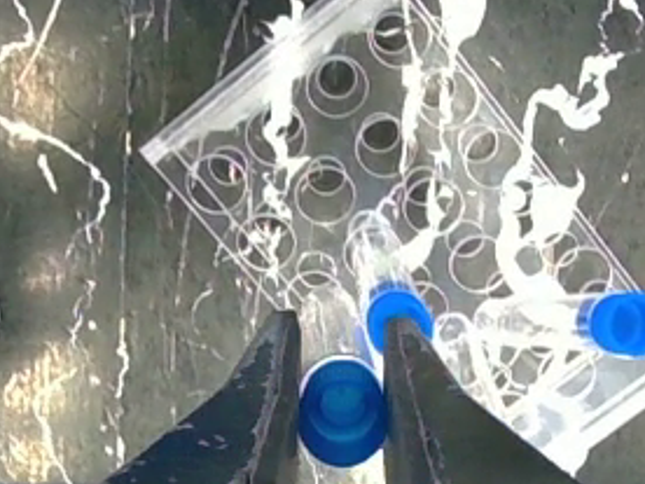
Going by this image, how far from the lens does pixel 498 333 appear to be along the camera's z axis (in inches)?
10.51

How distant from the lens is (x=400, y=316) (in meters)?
0.15

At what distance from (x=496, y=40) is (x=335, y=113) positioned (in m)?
0.05

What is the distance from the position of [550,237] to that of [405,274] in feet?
0.14

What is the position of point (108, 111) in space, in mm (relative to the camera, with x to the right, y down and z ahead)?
(-59, -36, 254)

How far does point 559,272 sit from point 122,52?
0.14m

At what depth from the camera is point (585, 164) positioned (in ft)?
0.84

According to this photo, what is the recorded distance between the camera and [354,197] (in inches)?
10.16

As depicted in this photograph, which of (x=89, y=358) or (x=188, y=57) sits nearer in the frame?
(x=188, y=57)

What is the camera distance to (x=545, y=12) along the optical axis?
24.5 centimetres

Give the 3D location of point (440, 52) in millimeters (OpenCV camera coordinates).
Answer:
(32, -52, 248)

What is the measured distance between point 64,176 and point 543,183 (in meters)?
0.14

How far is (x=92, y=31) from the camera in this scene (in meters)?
0.25

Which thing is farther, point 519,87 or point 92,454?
point 92,454

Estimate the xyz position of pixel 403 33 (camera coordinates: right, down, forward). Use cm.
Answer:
(2.2, -5.6, 24.7)

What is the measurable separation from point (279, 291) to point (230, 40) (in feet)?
0.24

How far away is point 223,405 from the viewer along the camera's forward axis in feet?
0.34

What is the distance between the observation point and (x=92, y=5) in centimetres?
24.8

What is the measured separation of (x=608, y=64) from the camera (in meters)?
0.25

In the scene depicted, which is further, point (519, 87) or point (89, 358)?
point (89, 358)
